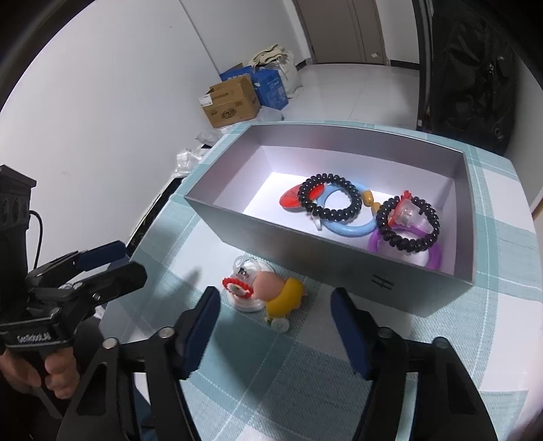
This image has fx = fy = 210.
Give an estimate of the distance between the grey box near 339,268 and the spot at pixel 298,78. I need it in cm. Answer in JSON.
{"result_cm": 166.2}

Estimate depth: the grey box near 339,268. I need it in cm. Answer in JSON.
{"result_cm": 10.6}

Which is farther away in this picture, the spot at pixel 373,113 or the spot at pixel 298,78? Answer in JSON.
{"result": "spot at pixel 298,78"}

Any idea how far the spot at pixel 187,195 is from the spot at pixel 306,80 in cm? Answer in JSON.
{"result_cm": 190.9}

distance camera the spot at pixel 184,87
I need it in cm. Answer in JSON.
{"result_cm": 83.7}

Guess how far the spot at pixel 306,80 is from the lens. I need it in cm. Answer in JSON.
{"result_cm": 146.3}

